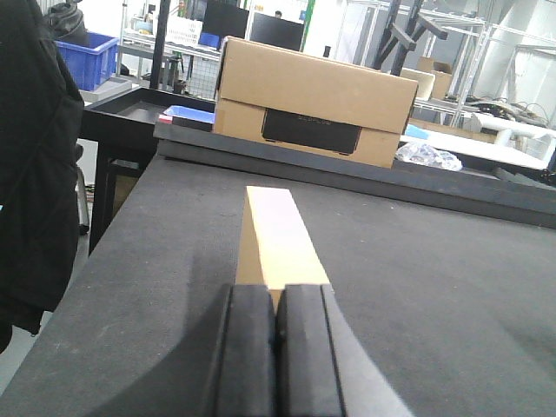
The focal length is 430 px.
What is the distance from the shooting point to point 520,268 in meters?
0.86

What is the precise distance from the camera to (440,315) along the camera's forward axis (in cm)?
61.8

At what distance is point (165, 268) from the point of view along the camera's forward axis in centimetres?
58.8

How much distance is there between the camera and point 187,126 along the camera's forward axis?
3.996ft

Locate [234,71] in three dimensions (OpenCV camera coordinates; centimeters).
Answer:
(-8.2, -27.8, 99.7)

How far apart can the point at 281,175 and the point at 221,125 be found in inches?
7.64

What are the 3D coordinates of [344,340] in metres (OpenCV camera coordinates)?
(0.017, 0.035, 0.098)

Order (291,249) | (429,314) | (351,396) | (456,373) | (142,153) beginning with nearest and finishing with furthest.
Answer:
(351,396)
(291,249)
(456,373)
(429,314)
(142,153)

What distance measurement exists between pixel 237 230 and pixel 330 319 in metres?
0.64

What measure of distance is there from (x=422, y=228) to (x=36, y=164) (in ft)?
2.74

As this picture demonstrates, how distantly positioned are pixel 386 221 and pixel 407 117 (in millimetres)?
278

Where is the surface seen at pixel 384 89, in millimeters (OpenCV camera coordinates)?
(281, -248, 1046)

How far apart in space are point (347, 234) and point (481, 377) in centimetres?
36.7

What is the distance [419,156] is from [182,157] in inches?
50.86

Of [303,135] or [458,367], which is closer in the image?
[458,367]

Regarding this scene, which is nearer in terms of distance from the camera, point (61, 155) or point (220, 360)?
point (220, 360)

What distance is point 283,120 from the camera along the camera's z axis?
3.460ft

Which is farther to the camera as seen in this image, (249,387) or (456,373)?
(456,373)

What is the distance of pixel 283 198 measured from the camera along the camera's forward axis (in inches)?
20.14

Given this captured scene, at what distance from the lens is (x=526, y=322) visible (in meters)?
0.65

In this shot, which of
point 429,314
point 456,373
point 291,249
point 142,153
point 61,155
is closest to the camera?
point 291,249

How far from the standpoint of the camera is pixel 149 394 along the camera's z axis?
71 mm

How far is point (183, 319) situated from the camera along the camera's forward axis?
49.3 cm
